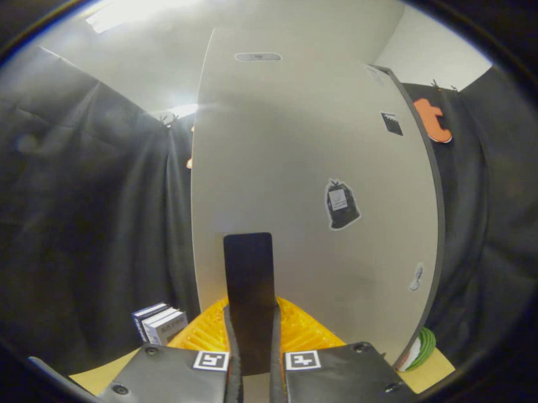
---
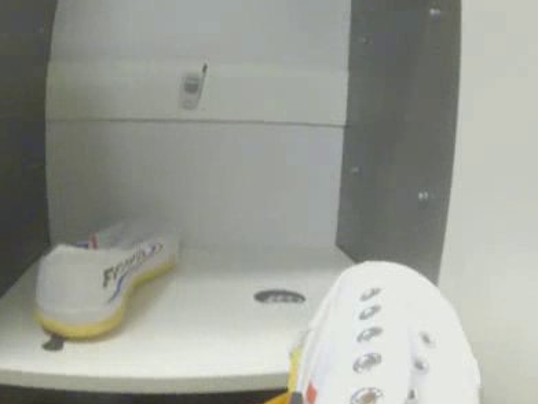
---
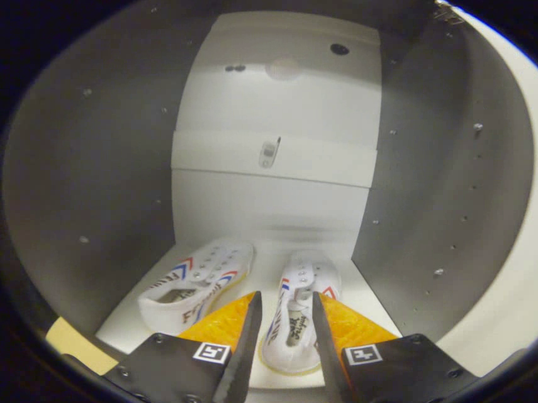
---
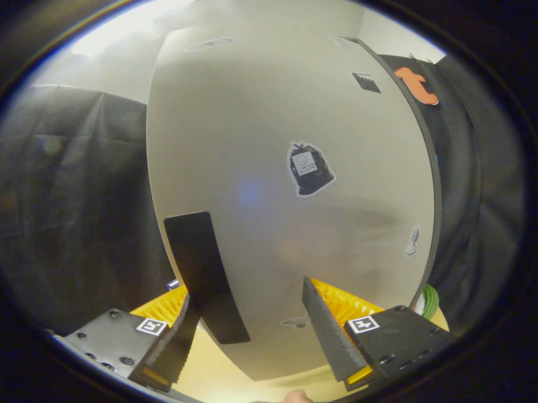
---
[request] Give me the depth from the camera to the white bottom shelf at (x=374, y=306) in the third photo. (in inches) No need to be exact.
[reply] 9 inches.
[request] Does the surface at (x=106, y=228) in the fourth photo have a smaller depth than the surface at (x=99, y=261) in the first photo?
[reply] Yes.
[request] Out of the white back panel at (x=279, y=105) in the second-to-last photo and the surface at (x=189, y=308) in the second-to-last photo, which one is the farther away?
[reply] The white back panel at (x=279, y=105) in the second-to-last photo.
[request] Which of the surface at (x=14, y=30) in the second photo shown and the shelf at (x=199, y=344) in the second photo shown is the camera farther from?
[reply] The surface at (x=14, y=30) in the second photo shown.
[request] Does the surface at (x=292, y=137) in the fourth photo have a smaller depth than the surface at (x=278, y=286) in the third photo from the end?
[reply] Yes.
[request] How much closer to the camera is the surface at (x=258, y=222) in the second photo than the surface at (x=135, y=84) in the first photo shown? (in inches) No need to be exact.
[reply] 18 inches.
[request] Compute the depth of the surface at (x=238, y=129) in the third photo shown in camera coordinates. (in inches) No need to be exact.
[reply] 12 inches.
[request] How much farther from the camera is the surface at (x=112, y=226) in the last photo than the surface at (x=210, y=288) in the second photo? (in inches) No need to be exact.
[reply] 4 inches.
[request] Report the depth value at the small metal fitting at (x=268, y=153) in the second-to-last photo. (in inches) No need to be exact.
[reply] 13 inches.
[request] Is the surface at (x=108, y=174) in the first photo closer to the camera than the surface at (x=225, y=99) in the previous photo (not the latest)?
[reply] No.
